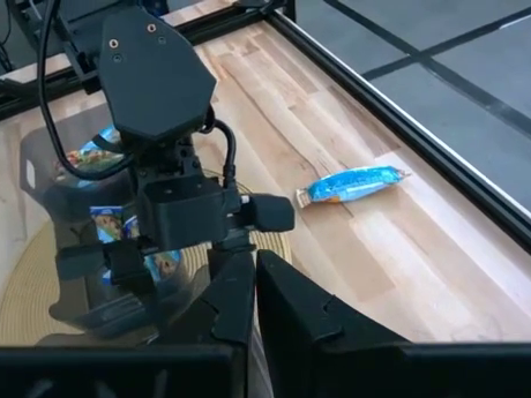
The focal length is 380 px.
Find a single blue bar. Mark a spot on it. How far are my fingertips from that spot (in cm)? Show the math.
Where the fingertips would meet: pixel (261, 268), depth ~ 10.9 cm
Single blue bar: pixel (354, 184), depth ~ 45.9 cm
Ahead = object depth - fingertip depth = 45.9 - 10.9 = 35.0 cm
Right of the fingertips ~ 14.9 cm
Down from the fingertips ~ -4.4 cm
Total distance = sqrt(ahead**2 + right**2 + down**2) = sqrt(35.0**2 + 14.9**2 + (-4.4)**2) = 38.3 cm
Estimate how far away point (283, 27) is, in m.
0.746
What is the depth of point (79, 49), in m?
0.271
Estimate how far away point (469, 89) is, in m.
1.778
